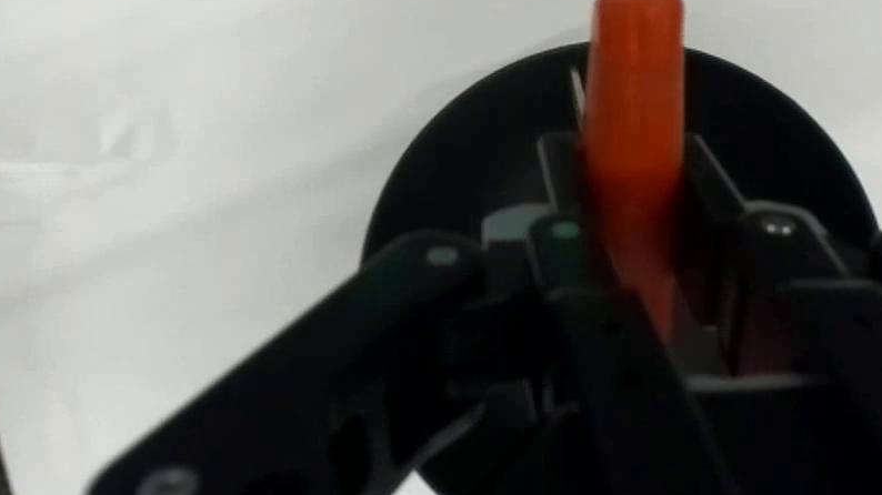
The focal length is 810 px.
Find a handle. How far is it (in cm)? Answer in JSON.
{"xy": [638, 69], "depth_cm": 14.7}
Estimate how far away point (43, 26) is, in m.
0.399
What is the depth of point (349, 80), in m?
0.384
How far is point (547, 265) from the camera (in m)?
0.118
